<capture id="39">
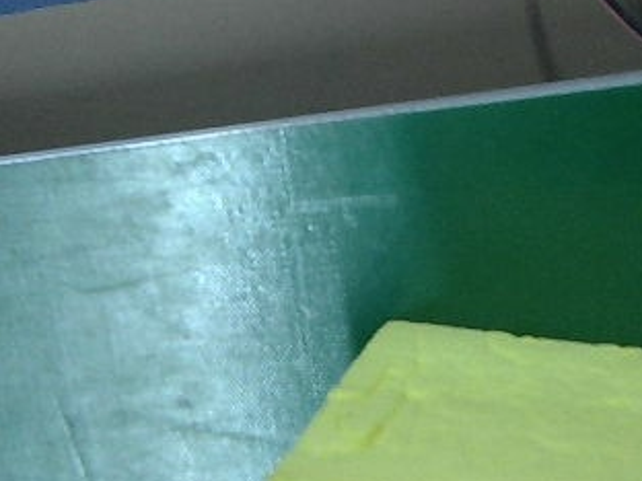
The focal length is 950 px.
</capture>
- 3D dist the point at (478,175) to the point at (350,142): 2.3cm.
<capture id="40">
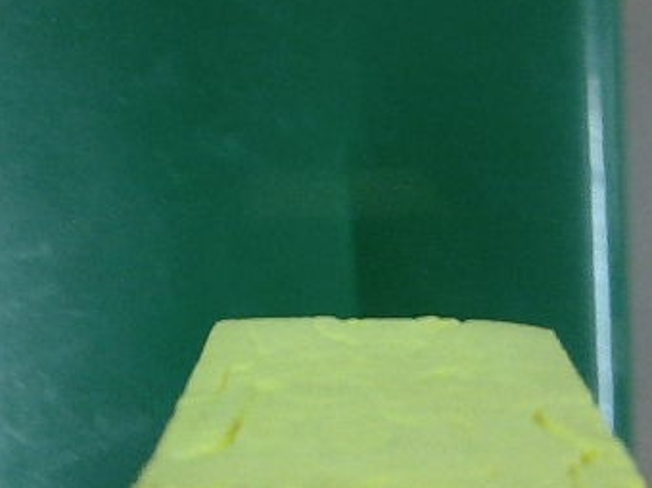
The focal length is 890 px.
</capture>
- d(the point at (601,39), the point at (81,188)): 11.8cm.
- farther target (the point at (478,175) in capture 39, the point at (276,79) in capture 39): The point at (276,79) in capture 39.
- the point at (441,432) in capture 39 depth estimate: 12.8cm.
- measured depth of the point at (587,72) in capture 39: 21.3cm.
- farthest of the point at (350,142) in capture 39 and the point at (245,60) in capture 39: The point at (245,60) in capture 39.
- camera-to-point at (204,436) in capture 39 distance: 18.4cm.
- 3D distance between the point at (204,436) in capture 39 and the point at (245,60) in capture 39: 9.8cm.
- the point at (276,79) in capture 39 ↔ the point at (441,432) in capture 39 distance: 13.0cm.
